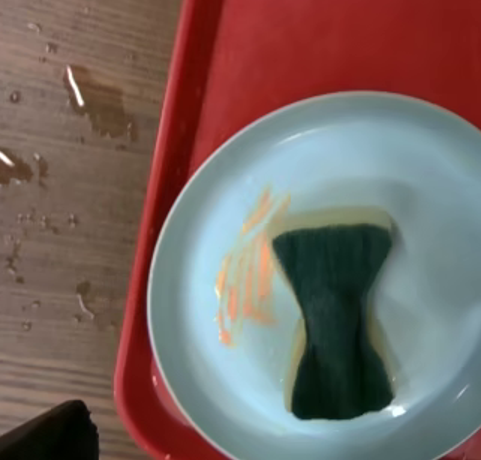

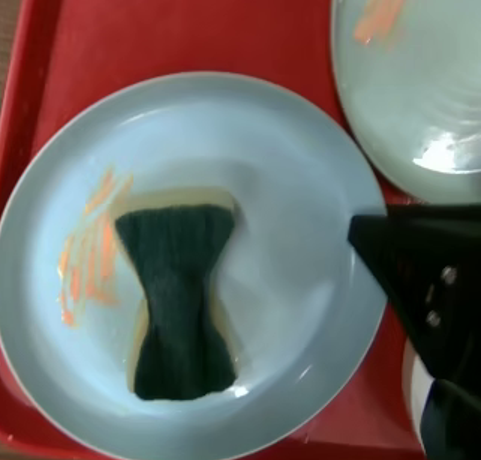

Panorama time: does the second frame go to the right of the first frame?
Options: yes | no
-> yes
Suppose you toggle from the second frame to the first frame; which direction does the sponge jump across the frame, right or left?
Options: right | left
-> right
